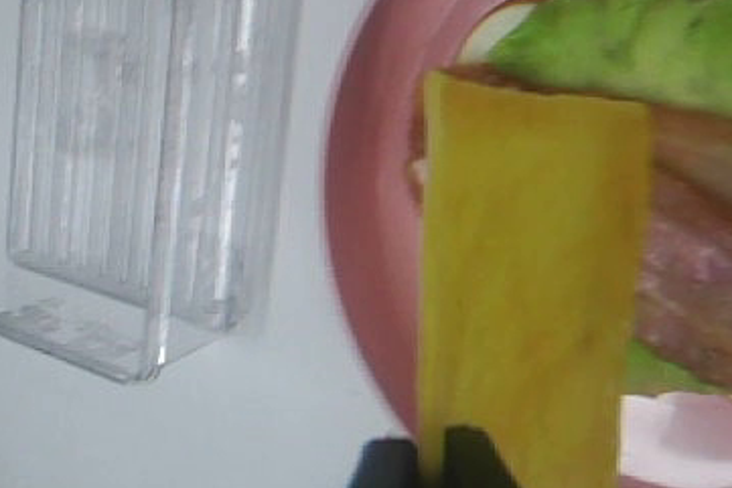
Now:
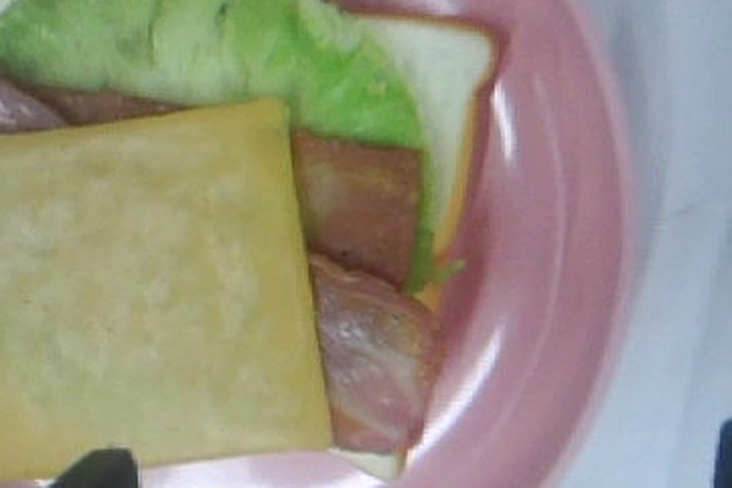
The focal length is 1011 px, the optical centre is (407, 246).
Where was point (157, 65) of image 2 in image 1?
[634, 69]
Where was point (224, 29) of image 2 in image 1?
[695, 39]
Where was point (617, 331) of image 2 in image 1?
out of view
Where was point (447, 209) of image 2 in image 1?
out of view
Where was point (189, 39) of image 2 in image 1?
[666, 52]
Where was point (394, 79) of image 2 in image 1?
out of view
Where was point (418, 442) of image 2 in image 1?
out of view
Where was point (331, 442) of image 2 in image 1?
out of view
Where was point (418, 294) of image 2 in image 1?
out of view
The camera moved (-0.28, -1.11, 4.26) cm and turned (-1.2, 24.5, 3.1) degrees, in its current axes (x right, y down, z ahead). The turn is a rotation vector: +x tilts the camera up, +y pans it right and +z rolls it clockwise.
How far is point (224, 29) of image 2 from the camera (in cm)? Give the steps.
In image 1: (695, 39)
Lens distortion: small
With the camera's turn undone = (695, 39) rotated by (1.2, -24.5, -3.1) degrees = (243, 19)
Disparity in x = 243 - 224 = 19 px
Pixels from centre = 243 - 407 = -164 px
Depth = (focal length × move right - pixels from centre × move ahead) / disparity = (1011 × (-0.28) - (-164) × 4.26) / 19 = (-283.08 - (-698.64)) / 19 = 415.56 / 19 = 21.9 cm
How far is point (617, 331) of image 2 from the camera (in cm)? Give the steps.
In image 1: out of view, so can't triangulate
Depth by eye ≈ 22.9 cm
